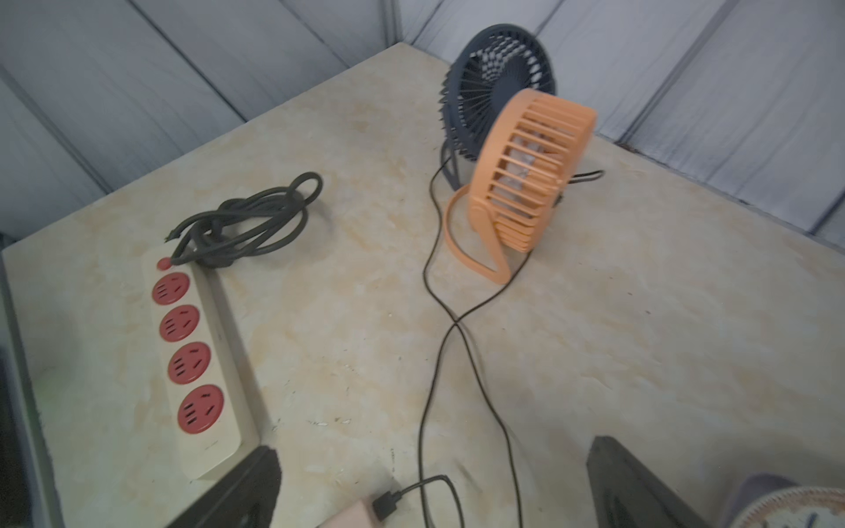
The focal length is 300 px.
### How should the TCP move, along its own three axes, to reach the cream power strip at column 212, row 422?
left: 17.4 cm, down: 11.6 cm, forward: 10.5 cm

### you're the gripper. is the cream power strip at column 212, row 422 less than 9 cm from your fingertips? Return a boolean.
false

